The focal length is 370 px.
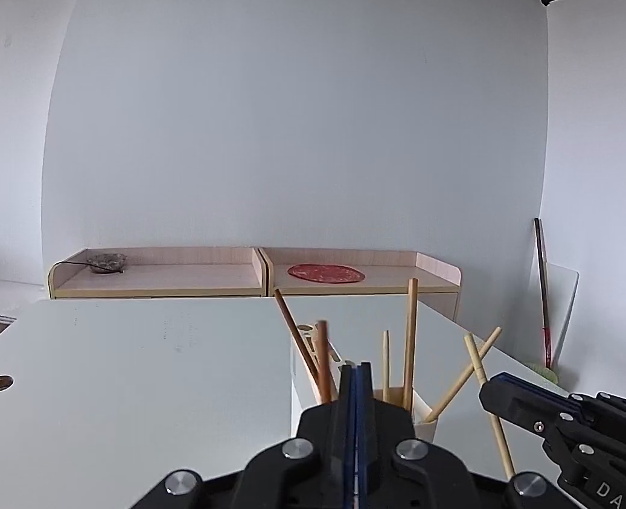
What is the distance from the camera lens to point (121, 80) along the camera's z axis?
138.3cm

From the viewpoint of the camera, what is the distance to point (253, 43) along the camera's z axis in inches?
58.54

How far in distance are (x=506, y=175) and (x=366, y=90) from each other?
0.94 metres

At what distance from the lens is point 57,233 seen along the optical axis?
1.42m

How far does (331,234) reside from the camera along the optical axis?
5.685ft

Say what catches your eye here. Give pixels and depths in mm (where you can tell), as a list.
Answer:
- white utensil holder (424, 430)
- white table (124, 395): 514 mm

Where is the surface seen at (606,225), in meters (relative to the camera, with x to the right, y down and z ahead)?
(1.497, -0.190, 1.489)

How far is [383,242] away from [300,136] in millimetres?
645

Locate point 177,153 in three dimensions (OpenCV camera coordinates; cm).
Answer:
(-59.6, -44.3, 150.8)

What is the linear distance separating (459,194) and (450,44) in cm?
84.4

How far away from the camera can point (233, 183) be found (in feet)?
5.21

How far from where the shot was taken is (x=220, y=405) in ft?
1.71

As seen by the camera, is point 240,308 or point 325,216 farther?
point 325,216

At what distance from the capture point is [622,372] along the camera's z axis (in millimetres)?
1317

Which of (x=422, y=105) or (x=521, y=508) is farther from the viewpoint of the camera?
(x=422, y=105)

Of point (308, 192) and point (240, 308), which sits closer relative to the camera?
point (240, 308)

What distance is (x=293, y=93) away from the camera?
1.57 m

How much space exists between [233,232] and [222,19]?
1.00 metres
